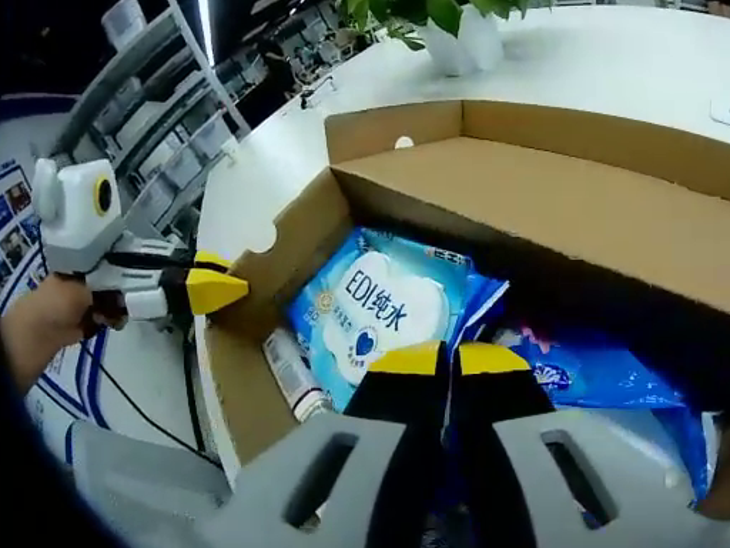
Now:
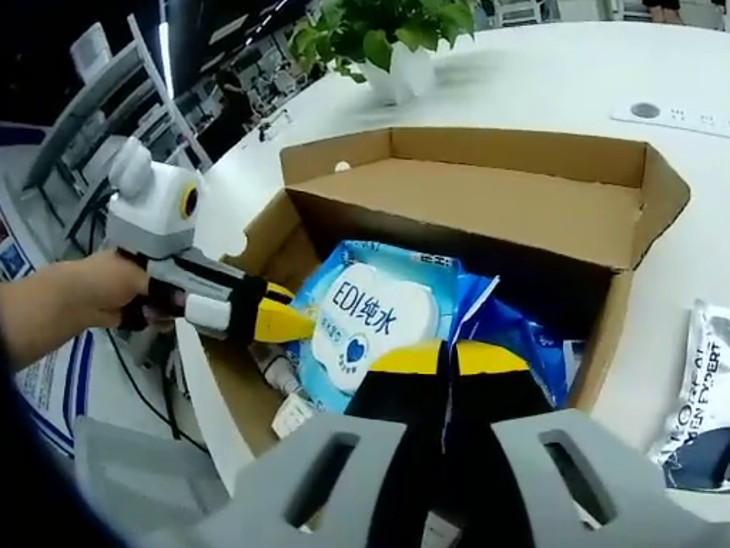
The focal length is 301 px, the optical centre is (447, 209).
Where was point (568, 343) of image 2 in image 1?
[706, 412]
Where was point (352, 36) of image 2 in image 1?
out of view
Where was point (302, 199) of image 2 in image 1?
[351, 182]
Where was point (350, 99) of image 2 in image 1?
[404, 67]
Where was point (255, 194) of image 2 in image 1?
[297, 170]
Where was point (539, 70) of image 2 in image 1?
[620, 53]
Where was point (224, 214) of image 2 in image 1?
[257, 186]
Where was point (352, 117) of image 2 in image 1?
[408, 87]
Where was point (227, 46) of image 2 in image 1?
[270, 16]
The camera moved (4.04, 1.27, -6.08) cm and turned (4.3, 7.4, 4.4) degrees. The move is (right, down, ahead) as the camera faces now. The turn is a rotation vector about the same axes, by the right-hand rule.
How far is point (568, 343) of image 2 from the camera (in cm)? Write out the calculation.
Match in image 1: (706, 412)
Lens distortion: too large to triangulate
Depth by eye ≈ 13.2 cm
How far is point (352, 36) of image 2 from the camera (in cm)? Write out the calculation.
Match in image 1: out of view, so can't triangulate
Depth by eye ≈ 44.5 cm
